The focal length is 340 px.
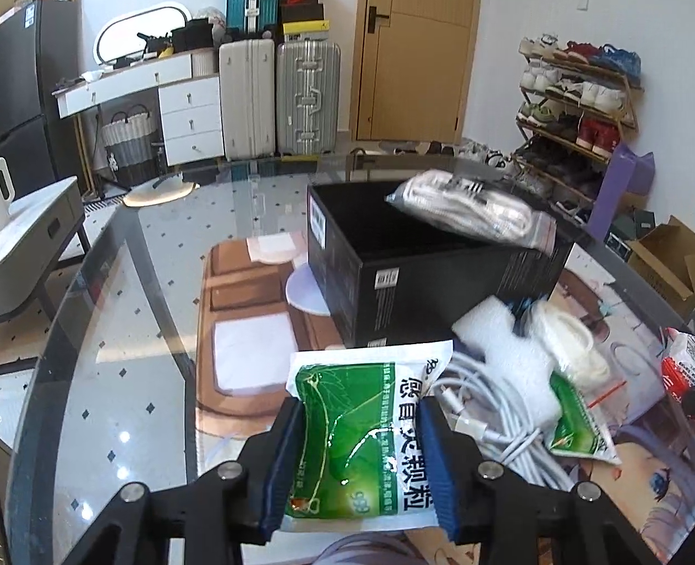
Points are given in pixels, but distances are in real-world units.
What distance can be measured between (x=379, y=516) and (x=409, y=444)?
0.027 m

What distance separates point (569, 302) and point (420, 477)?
0.265 metres

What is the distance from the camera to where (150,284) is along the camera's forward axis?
27.6cm

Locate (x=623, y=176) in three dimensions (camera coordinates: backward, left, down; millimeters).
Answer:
(-1014, -1138, -486)

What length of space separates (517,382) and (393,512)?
4.56 inches

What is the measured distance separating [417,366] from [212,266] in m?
0.227

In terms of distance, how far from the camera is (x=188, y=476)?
14.3 centimetres

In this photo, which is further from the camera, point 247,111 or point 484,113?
point 484,113

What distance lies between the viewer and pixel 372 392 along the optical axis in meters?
0.119

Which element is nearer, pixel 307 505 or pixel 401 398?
pixel 307 505

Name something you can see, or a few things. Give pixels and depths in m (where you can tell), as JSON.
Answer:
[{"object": "white foam roll", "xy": [502, 338], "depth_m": 0.193}, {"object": "green sachet", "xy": [359, 448], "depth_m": 0.105}, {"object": "black box", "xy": [419, 277], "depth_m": 0.181}, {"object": "glass table", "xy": [105, 393]}]

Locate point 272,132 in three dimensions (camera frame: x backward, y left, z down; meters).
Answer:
(-1.756, 0.428, -0.852)

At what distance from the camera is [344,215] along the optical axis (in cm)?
27.1

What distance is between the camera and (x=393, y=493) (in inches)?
3.73

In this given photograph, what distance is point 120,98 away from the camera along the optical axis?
150.9 cm

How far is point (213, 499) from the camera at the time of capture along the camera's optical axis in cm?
6.1

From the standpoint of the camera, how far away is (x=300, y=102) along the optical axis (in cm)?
166.4

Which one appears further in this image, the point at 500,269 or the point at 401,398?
the point at 500,269
